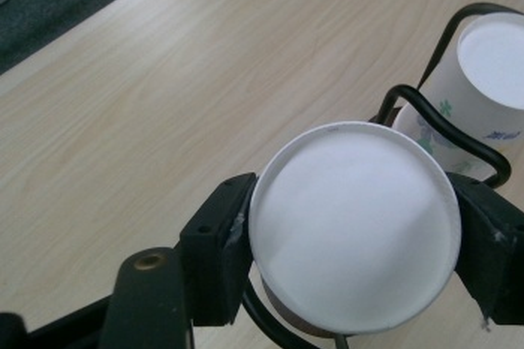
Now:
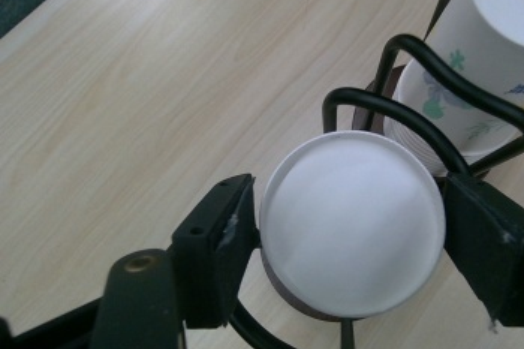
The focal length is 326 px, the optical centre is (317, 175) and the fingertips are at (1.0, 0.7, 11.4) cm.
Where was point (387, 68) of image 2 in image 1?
[387, 110]
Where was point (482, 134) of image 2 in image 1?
[465, 170]
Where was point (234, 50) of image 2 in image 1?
[247, 82]
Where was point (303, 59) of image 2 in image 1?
[309, 94]
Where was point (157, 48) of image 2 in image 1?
[176, 75]
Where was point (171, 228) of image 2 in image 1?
[178, 229]
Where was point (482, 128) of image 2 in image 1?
[465, 165]
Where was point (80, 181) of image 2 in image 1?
[91, 192]
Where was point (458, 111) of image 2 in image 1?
[446, 150]
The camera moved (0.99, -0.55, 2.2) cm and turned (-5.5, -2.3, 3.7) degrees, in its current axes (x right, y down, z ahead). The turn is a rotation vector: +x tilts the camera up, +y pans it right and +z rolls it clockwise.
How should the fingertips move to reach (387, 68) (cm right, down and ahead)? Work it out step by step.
Match in image 1: (387, 110)
Lens distortion: small
Corrected for the turn = (387, 110) rotated by (5.5, 2.3, -3.7) degrees = (397, 71)
Shift in x = 397 - 387 = 10 px
Pixels from centre = 397 - 317 = 80 px
Depth = (focal length · move right - pixels from centre · move ahead) / shift = (326 · 0.99 - 80 · 2.2) / 10 = (322.74 - 176) / 10 = 146.74 / 10 = 14.7 cm
Right of the camera = (x - centre x) · depth / focal length = (387 - 317) · 14.7 / 326 = 3.2 cm
Down from the camera = (y - centre y) · depth / focal length = (68 - 175) · 14.7 / 326 = -4.8 cm
Offset = (right, down, depth) - fingertips = (3.2, -4.8, 14.7) - (1.0, 0.7, 11.4) = (2.2, -5.5, 3.3) cm
Between the fingers? no
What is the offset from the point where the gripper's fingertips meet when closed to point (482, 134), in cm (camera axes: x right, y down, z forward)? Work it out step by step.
Match in image 1: (465, 170)
Lens distortion: small
Corrected for the turn = (465, 170) rotated by (5.5, 2.3, -3.7) degrees = (481, 128)
Shift in y = 128 - 134 = -6 px, too small to triangulate
Estimated depth ≈ 15.9 cm
Right of the camera = (x - centre x) · depth / focal length = (482 - 317) · 15.9 / 326 = 8.0 cm
Down from the camera = (y - centre y) · depth / focal length = (134 - 175) · 15.9 / 326 = -2.0 cm
Offset = (right, down, depth) - fingertips = (8.0, -2.0, 15.9) - (1.0, 0.7, 11.4) = (7.0, -2.7, 4.5) cm
Between the fingers? no
